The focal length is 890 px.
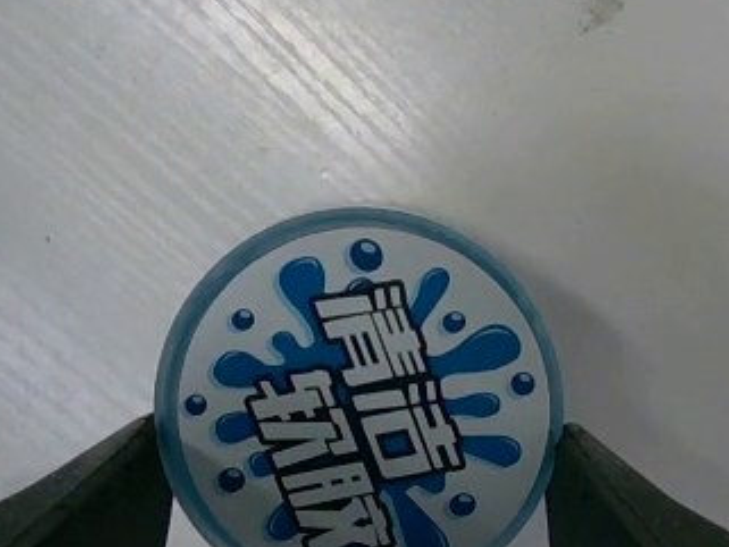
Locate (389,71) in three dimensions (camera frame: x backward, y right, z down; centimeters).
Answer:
(-20.2, 0.6, -4.5)

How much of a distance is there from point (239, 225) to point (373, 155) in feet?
0.116

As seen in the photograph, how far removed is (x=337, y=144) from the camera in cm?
20.5

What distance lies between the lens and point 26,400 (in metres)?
0.221

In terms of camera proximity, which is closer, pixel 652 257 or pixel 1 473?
pixel 652 257

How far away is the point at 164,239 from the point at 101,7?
54 mm

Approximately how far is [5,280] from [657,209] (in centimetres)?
15.4

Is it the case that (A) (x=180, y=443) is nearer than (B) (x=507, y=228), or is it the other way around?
(A) (x=180, y=443)

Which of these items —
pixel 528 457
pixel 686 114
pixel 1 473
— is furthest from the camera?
pixel 1 473

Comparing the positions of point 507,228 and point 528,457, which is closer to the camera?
point 528,457

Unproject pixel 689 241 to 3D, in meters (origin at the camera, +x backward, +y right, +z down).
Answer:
(-0.198, 0.073, -0.007)

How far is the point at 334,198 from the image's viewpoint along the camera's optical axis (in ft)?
0.677

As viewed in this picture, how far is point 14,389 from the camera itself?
221 millimetres

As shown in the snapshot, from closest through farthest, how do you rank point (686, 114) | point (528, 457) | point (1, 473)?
1. point (528, 457)
2. point (686, 114)
3. point (1, 473)

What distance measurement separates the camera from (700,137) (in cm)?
19.5

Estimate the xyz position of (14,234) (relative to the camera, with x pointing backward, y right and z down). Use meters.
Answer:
(-0.217, -0.084, -0.009)

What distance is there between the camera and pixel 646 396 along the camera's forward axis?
0.666 feet

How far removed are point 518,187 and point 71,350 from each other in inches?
4.49

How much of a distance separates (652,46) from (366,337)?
10.4 centimetres

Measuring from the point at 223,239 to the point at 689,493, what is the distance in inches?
4.90

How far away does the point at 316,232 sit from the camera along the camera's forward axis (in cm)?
13.3

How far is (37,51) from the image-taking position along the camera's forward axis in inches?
8.30

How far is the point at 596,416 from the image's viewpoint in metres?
0.205
